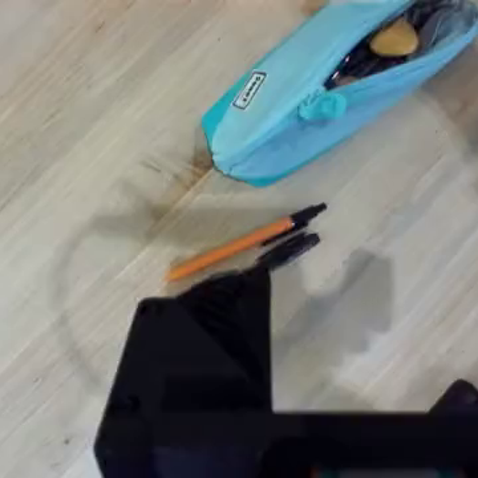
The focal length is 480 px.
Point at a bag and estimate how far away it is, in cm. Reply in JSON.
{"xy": [280, 118], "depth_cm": 32.5}
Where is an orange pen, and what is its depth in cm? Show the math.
Position in the image: (292, 223)
Opposite edges: (166, 275), (324, 210)
Span in the image = sqrt((324 - 166)^2 + (275 - 210)^2) = 171 px
True span ≈ 14.5 cm
Distance = focal length * true span / span in the image = 480 * 14.5 / 171 = 40.7 cm
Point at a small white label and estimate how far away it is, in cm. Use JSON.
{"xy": [247, 93], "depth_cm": 36.9}
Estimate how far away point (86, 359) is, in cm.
39.1
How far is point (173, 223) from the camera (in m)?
0.404
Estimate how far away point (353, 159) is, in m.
0.427
